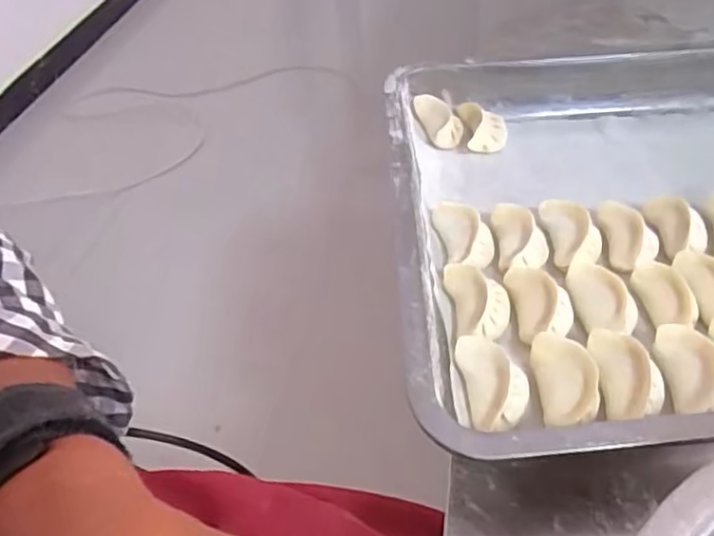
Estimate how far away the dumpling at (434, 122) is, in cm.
52.6
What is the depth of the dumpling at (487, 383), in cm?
33.1
